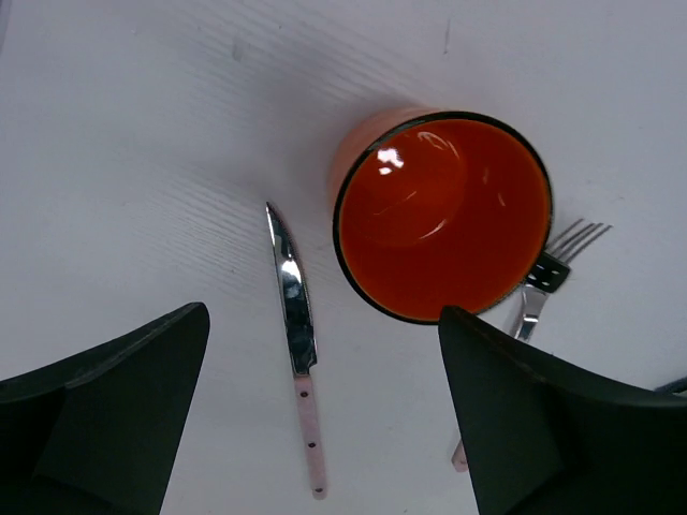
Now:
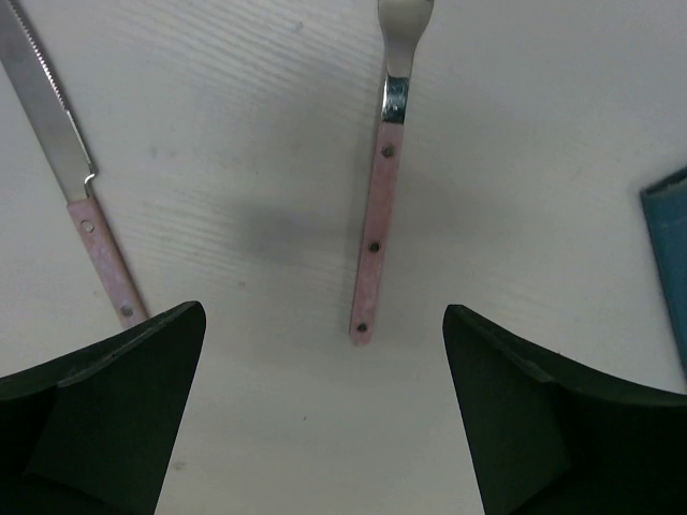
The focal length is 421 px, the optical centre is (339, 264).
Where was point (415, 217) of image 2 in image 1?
hidden
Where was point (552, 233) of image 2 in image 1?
hidden
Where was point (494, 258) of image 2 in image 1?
hidden
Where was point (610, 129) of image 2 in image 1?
[644, 355]
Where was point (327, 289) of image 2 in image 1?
[444, 433]
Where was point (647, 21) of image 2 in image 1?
[679, 301]
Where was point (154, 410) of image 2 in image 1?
on the gripper
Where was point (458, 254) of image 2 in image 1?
hidden
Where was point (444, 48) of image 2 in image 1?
[556, 306]
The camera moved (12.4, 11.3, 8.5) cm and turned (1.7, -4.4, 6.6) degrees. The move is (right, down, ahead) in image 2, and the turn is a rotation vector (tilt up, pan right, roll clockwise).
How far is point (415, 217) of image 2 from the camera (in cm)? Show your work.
Match in image 1: hidden, so can't triangulate
Depth by eye ~ 20.8 cm
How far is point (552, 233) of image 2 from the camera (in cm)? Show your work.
Match in image 1: hidden, so can't triangulate
Depth by eye ~ 21.5 cm
